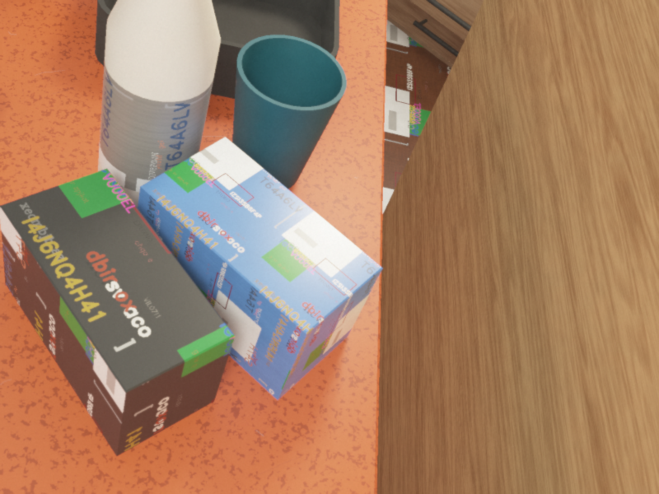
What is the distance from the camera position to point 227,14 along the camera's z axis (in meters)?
0.68

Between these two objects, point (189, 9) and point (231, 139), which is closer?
point (189, 9)

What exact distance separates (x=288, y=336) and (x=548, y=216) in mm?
240

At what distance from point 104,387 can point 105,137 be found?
154 millimetres

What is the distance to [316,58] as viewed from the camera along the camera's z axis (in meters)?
0.55

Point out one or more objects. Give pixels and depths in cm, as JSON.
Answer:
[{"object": "cup", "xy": [287, 83], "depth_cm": 56.8}]

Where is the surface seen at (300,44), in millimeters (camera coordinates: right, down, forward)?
(-20, -135, 547)

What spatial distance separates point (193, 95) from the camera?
0.45m

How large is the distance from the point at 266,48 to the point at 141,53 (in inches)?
5.52

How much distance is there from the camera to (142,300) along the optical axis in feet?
1.35

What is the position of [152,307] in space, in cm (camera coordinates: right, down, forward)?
(-8.8, 3.0, 40.9)

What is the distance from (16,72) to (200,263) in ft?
0.79

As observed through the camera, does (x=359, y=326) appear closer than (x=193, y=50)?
No

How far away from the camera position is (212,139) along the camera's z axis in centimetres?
59.4

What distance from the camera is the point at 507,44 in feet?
2.44

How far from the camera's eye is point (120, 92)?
0.44 metres

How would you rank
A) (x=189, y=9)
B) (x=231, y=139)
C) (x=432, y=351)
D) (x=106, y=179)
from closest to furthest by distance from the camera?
1. (x=189, y=9)
2. (x=106, y=179)
3. (x=231, y=139)
4. (x=432, y=351)

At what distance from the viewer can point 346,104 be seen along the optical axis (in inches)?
25.83
